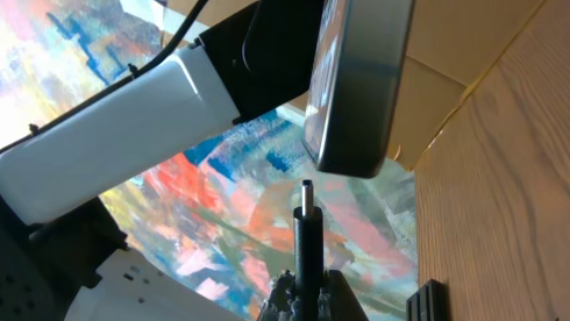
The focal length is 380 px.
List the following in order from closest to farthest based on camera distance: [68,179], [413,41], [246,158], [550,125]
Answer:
[68,179] → [550,125] → [413,41] → [246,158]

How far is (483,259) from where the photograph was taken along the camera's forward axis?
1.397 feet

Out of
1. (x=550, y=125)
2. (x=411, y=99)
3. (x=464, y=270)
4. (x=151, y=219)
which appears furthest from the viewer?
(x=151, y=219)

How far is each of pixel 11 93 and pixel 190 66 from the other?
41.49 inches

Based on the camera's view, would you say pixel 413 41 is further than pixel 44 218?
Yes

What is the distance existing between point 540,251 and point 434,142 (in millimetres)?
422

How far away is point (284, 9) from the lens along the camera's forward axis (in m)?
0.207

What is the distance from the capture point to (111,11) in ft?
2.723

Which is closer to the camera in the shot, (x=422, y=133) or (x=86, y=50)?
(x=422, y=133)

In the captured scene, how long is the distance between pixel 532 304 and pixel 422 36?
18.93 inches

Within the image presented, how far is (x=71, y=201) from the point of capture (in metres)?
0.268

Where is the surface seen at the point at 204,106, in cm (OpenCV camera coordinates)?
(-4.8, -3.3, 23.0)

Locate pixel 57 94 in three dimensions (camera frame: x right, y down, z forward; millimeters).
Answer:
(-583, -169, 990)

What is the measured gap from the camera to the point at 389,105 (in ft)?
0.150

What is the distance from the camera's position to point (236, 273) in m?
1.208

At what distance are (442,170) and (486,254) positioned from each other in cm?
24.4

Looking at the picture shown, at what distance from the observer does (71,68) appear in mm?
932

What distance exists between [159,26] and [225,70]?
0.677 m

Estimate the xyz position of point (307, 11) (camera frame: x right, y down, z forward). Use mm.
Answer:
(13, -82, 208)

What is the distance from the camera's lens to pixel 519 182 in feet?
1.405

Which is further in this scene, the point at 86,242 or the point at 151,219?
the point at 151,219

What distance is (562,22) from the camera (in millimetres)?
493

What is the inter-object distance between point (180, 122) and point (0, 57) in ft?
3.311
